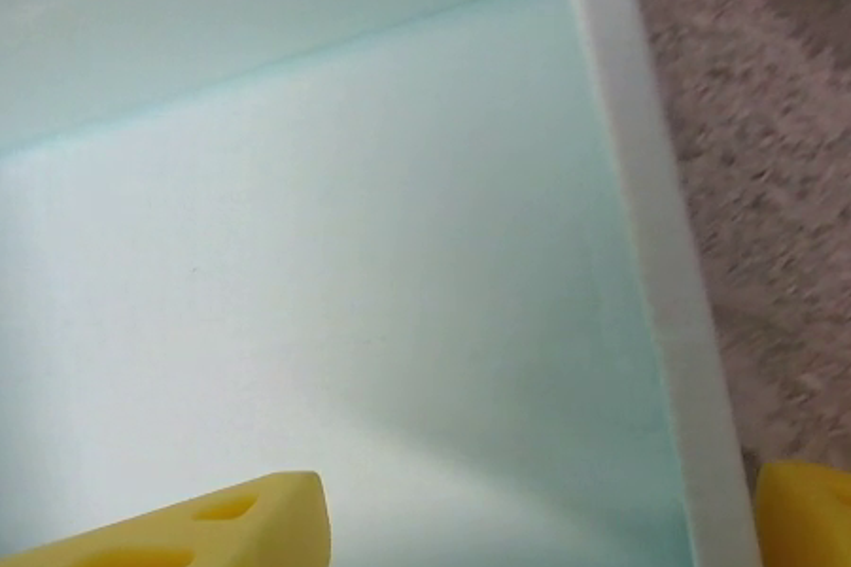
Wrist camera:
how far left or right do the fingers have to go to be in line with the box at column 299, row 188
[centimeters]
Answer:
For the box at column 299, row 188: 4.1 centimeters left.
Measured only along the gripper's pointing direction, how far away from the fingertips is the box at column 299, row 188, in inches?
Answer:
1.9 inches forward.
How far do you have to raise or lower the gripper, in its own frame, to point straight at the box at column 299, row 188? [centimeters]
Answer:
The gripper should go 2.3 centimeters up.
